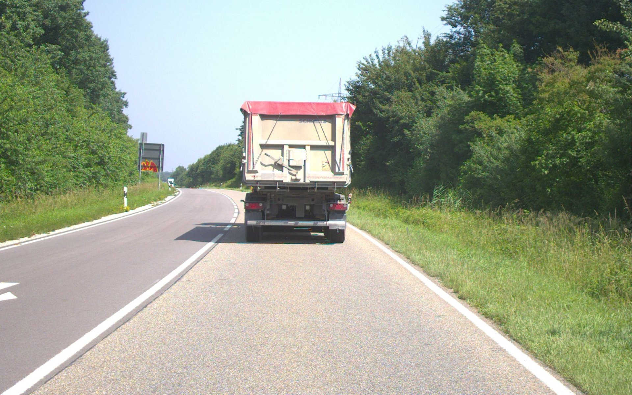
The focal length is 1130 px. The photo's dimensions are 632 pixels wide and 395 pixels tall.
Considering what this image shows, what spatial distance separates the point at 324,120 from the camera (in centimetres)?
2619

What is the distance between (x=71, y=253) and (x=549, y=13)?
35273mm

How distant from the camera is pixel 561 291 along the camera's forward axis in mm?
15466

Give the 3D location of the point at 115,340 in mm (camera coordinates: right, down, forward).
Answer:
(-1863, 1374, 10582)

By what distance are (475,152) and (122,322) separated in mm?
36642

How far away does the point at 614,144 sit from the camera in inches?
1065

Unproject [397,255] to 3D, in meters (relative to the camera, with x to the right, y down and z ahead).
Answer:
(1.75, 1.28, 23.51)

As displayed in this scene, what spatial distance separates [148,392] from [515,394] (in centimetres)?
267

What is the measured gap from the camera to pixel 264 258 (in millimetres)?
21775

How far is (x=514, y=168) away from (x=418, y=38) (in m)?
32.3

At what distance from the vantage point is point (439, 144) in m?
51.5

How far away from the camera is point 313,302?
14.2m

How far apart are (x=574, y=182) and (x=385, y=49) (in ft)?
130

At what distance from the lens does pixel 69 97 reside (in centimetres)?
6135

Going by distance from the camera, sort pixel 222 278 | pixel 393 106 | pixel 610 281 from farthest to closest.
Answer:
1. pixel 393 106
2. pixel 222 278
3. pixel 610 281

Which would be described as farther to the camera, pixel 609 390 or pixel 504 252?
pixel 504 252

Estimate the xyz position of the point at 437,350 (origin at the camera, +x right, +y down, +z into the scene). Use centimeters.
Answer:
(115, 144, 1043)

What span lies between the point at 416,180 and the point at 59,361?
5122 cm

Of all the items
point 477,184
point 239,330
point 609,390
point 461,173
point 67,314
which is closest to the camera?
point 609,390

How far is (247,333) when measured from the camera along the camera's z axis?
1116cm

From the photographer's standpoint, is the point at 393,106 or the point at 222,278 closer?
the point at 222,278

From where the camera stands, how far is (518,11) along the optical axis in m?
56.7

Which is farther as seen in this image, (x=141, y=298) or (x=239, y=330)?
(x=141, y=298)
